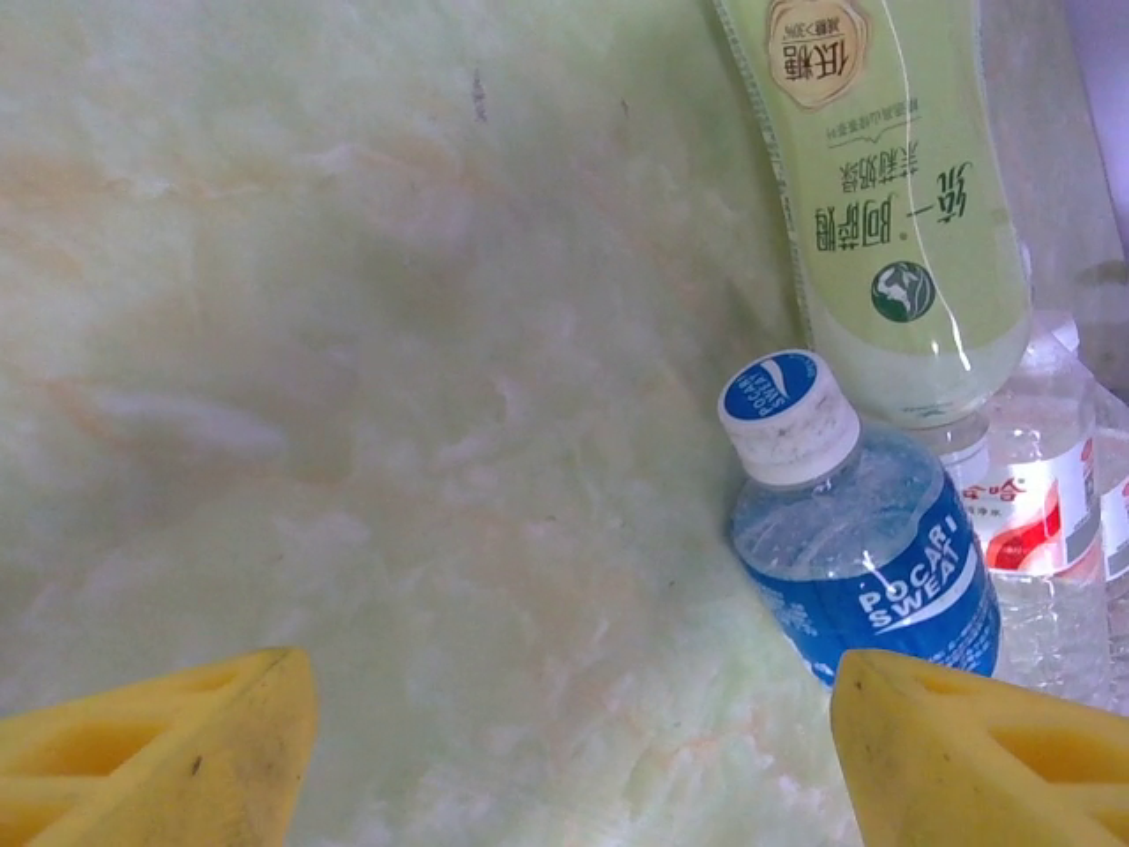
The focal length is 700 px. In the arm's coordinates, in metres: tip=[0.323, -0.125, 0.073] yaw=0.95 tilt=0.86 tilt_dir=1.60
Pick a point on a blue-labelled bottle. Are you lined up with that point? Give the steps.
Blue-labelled bottle: at (856, 546)
Going straight down, the gripper lands at: (376, 563)
Error right in the picture ~ 0.107 m
Error up in the picture ~ -0.003 m
Picture right, in the arm's axes = (cos(yaw), sin(yaw)) = (cos(0.95), sin(0.95)) = (0.582, 0.813)
Picture up, in the arm's axes = (-sin(yaw), cos(yaw)) = (-0.813, 0.582)
Move = error right * picture right + error up * picture up = 0.107 * (0.582, 0.813) + (-0.003) * (-0.813, 0.582) = (0.065, 0.085) m
New position = tip + move = (0.323, -0.125) + (0.065, 0.085) = (0.388, -0.040) m
Distance to move = sqrt(0.065**2 + 0.085**2) = 0.107 m
Lined up (within 0.02 m)? 0.107 >= 0.02, so no
